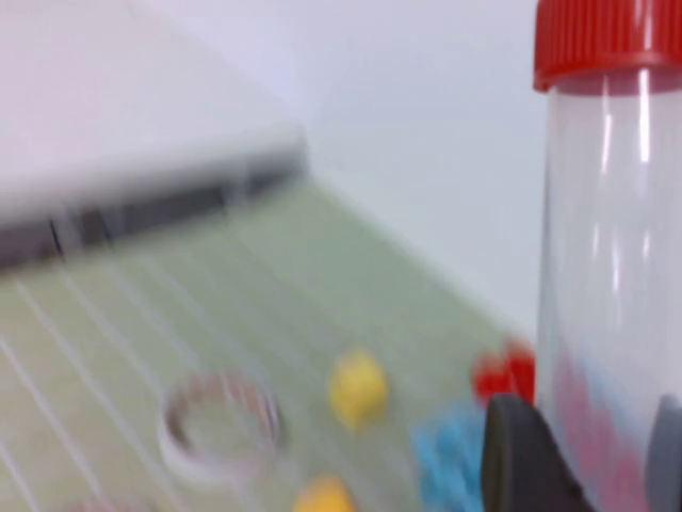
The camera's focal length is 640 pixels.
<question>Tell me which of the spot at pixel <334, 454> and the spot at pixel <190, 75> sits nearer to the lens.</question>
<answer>spot at pixel <334, 454></answer>
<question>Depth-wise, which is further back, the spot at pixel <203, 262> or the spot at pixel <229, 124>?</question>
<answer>spot at pixel <229, 124></answer>
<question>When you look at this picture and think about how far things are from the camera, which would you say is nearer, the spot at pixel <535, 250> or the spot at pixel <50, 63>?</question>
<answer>spot at pixel <535, 250></answer>
